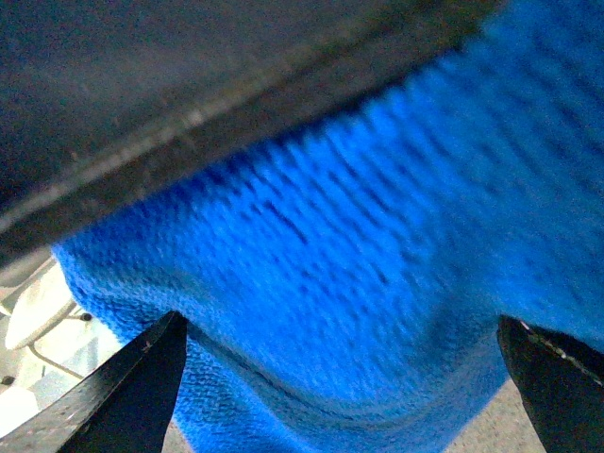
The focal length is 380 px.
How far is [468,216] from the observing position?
0.197 ft

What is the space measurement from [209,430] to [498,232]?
0.351 feet

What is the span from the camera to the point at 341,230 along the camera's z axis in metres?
0.062

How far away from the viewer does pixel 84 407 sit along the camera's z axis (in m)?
0.064

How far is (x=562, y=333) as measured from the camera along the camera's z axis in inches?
3.15

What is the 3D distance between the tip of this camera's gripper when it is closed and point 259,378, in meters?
0.026

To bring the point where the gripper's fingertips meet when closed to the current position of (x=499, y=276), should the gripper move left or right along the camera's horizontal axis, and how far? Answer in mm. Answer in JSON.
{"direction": "right", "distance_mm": 28}

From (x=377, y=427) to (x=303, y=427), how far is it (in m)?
0.023

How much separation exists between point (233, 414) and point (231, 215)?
0.259 feet

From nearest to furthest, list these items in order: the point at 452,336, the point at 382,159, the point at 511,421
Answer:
the point at 382,159
the point at 452,336
the point at 511,421

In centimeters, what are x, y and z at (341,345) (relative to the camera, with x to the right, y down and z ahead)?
(0.8, 2.2, 7.4)

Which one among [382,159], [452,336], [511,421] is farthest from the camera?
[511,421]

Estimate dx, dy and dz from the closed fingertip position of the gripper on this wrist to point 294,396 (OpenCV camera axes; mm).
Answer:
(-10, 22, 1)

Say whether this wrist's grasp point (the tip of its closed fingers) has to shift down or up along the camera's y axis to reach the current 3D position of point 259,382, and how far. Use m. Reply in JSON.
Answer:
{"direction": "down", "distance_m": 0.019}

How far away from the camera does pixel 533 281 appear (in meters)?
0.065

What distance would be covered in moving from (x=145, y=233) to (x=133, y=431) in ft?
0.131

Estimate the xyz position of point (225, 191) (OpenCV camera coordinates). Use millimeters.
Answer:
(-13, -7, 65)

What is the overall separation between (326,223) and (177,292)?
0.043 meters

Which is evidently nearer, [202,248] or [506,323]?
[202,248]

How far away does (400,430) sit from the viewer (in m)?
0.116

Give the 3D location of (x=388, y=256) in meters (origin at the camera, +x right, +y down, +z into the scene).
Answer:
(0.014, 0.004, 0.062)

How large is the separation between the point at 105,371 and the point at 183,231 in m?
0.031

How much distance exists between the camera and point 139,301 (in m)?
0.091

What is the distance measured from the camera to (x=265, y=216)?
6.4 cm

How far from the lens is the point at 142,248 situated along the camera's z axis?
0.262ft

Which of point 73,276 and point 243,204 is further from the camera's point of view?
point 73,276
